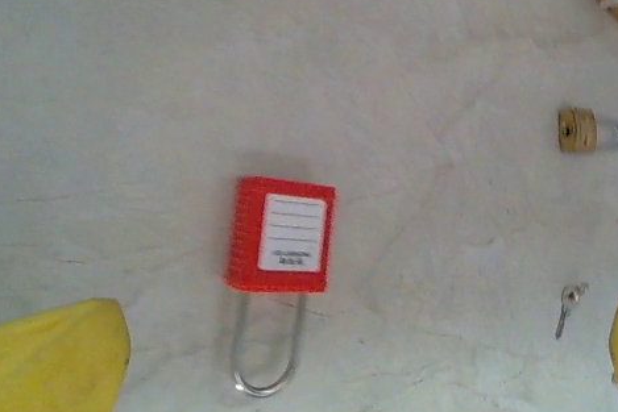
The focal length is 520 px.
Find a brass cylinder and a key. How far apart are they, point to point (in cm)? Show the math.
Brass cylinder: pixel (589, 130), depth ≈ 35.1 cm
Key: pixel (569, 307), depth ≈ 34.3 cm
Difference across the image ≈ 11.9 cm
Depth difference = 35.1 - 34.3 = 0.8 cm
Total distance = √(difference across the image² + depth difference²) = √(11.9² + 0.8²) = 11.9 cm
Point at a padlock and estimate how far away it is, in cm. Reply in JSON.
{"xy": [278, 232], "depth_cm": 20.8}
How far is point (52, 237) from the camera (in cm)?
18.0
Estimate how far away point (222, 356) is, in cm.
21.0
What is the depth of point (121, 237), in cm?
19.3
